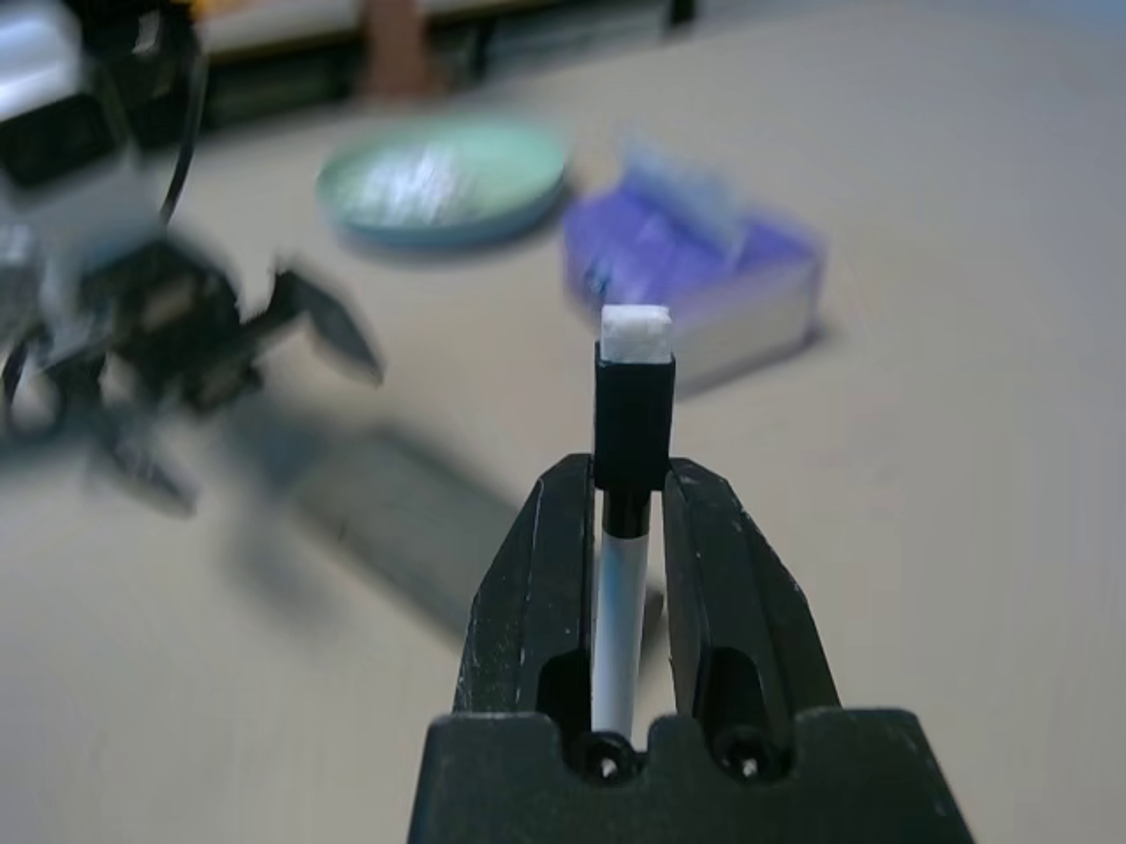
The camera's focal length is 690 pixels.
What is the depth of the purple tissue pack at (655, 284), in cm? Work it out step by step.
Real size ~ 14.0 cm
Edges: (567, 266), (813, 317)
Size in pixels = sqrt((813 - 567)**2 + (317 - 266)**2) = 251 px
Distance = focal length * real size / size in pixels = 690 * 14.0 / 251 = 38.5 cm
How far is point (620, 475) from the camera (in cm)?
11.7
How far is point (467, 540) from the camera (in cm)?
26.7
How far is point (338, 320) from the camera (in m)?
0.258
